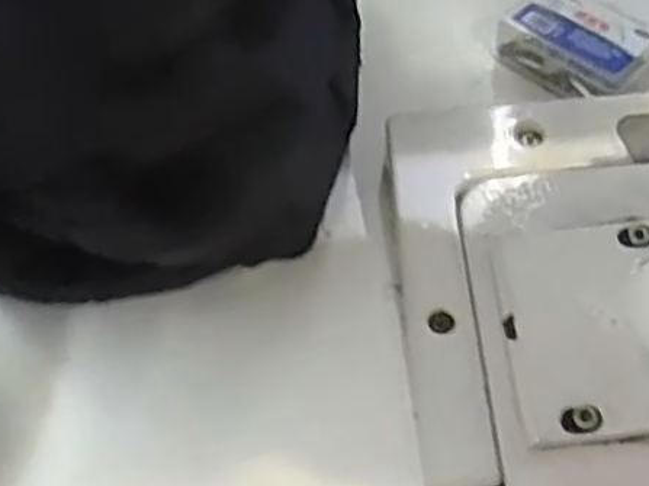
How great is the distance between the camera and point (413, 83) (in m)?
0.539

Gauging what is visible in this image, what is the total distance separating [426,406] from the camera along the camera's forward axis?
0.400 meters

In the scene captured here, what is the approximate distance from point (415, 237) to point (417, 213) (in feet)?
0.042

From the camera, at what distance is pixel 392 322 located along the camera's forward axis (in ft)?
1.408

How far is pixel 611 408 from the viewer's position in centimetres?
37.4

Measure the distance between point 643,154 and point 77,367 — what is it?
11.39 inches

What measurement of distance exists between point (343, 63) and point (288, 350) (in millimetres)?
143

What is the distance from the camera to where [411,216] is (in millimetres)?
447

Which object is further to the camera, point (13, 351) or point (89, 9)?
point (13, 351)

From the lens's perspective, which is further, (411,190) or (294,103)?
(411,190)

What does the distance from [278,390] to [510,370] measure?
4.07 inches

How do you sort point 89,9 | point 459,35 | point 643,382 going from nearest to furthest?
point 89,9 → point 643,382 → point 459,35

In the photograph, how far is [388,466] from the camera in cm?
38.7

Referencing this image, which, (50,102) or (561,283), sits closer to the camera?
(50,102)

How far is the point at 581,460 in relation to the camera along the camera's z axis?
0.369m

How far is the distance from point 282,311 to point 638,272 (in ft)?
0.548

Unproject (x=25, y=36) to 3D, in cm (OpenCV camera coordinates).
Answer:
(-9.5, -6.6, 31.1)

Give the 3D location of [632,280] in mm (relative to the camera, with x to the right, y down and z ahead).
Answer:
(139, 17, 405)

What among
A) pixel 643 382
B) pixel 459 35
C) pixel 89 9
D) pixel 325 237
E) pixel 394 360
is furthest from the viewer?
pixel 459 35

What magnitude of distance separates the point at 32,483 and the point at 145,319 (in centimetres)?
8.8

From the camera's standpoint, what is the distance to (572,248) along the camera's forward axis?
0.416m

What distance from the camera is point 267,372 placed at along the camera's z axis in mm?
422

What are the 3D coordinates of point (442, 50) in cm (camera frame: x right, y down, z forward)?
(7.1, -11.6, 55.3)
